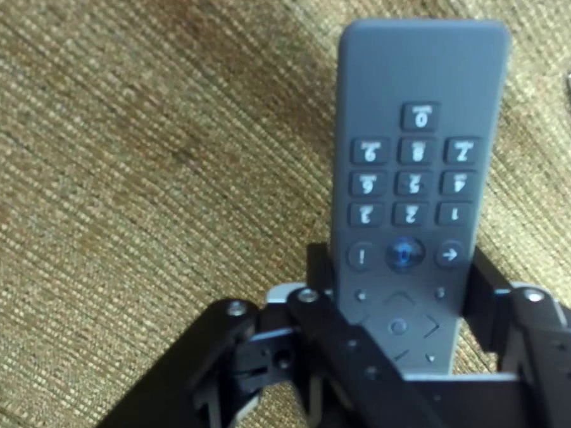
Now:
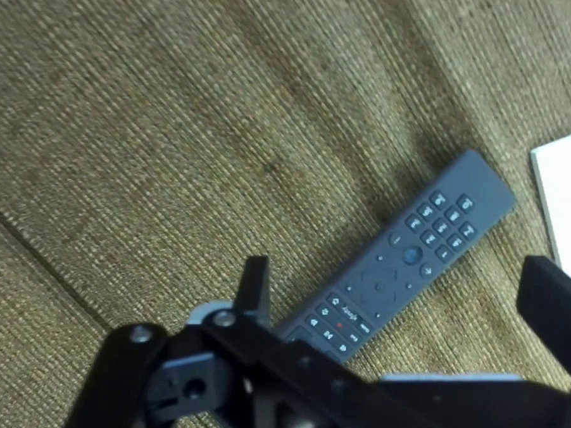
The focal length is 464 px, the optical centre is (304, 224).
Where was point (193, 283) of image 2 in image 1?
[107, 340]
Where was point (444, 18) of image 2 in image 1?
out of view
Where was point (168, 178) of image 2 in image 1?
[29, 200]
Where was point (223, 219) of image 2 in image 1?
[129, 244]
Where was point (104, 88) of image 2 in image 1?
out of view
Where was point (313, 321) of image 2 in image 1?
hidden
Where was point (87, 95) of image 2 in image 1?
out of view
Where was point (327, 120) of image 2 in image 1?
[257, 71]
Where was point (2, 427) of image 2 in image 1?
out of view
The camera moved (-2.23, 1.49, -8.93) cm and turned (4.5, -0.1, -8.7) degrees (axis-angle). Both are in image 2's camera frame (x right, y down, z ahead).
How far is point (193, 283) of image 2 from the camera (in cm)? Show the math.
Same point in image 1: (107, 340)
Lens distortion: small
With the camera's turn undone = (107, 340) rotated by (-4.5, 0.1, 8.7) degrees = (86, 347)
Disparity in x = 86 - 193 = -107 px
Pixels from centre = 86 - 304 = -218 px
Depth = (focal length * move right - pixels from centre * move ahead) / disparity = (464 * (-2.23) - (-218) * (-8.93)) / (-107) = (-1034.72 - 1946.74) / (-107) = -2981.46 / (-107) = 27.9 cm
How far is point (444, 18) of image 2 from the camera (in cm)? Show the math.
Same point in image 1: out of view, so can't triangulate
Depth: about 25.8 cm
